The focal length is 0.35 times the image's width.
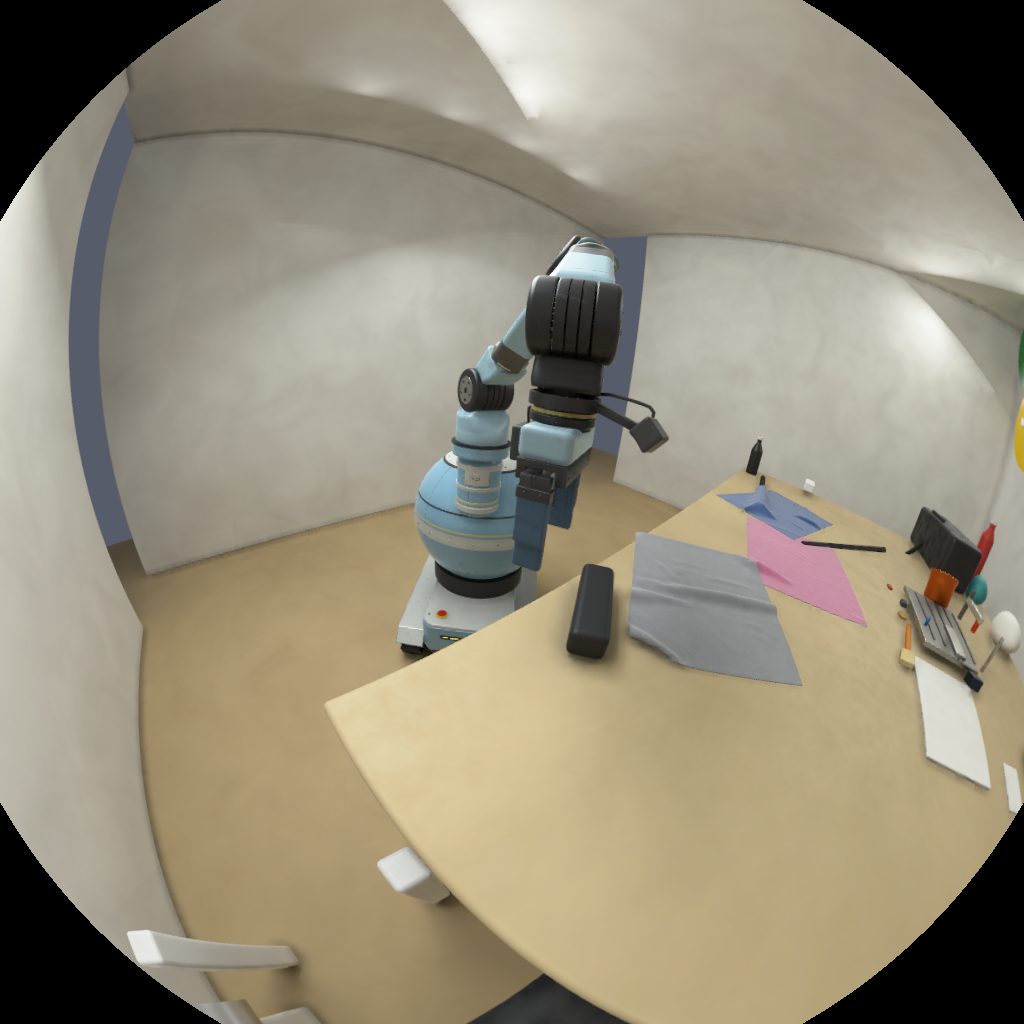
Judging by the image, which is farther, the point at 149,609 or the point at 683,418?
the point at 683,418

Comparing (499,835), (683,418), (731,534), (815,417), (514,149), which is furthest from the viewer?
(683,418)

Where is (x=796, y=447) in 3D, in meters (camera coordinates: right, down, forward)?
(2.222, -0.504, 2.117)

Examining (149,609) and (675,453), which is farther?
(675,453)

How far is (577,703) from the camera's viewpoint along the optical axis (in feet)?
1.338

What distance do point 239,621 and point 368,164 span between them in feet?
8.662

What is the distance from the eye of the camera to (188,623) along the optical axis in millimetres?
1136

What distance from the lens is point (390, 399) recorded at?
7.045 feet

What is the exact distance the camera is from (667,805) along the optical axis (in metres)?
0.268

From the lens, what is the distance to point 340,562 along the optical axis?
1809mm

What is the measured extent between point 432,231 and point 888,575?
9.801ft

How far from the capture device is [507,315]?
8.176 ft

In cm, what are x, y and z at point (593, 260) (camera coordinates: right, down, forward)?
(10.1, -31.1, 35.4)

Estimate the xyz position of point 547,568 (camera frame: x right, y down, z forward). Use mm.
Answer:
(201, 320, 1988)

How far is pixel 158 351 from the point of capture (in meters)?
1.021

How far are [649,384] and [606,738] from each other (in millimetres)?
3189

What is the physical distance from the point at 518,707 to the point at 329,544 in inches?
75.49

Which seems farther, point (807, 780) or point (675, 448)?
point (675, 448)

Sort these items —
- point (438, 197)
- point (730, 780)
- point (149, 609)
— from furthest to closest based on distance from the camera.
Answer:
1. point (438, 197)
2. point (149, 609)
3. point (730, 780)

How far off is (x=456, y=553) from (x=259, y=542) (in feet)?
5.034

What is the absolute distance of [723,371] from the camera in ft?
7.930

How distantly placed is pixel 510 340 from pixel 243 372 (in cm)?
162.2

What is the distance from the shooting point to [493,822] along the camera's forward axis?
25.6 centimetres
